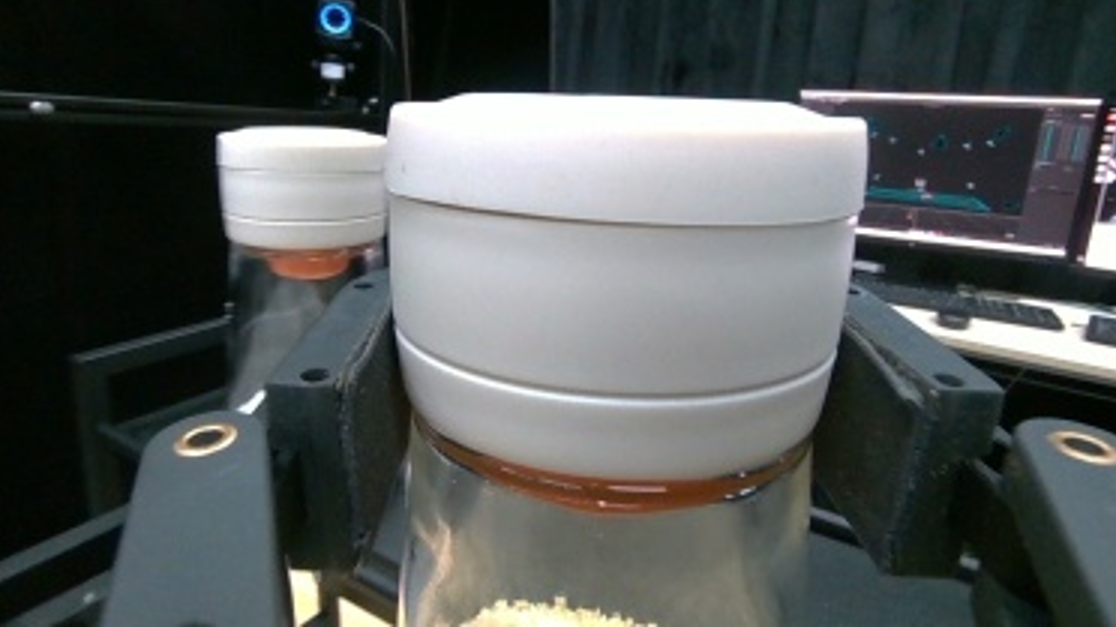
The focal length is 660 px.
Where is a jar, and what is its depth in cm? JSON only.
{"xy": [619, 229], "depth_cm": 6.0}
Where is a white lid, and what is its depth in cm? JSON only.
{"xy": [652, 160], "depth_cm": 5.8}
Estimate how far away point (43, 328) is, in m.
0.963
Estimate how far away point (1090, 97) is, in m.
1.506
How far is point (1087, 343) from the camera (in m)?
1.303
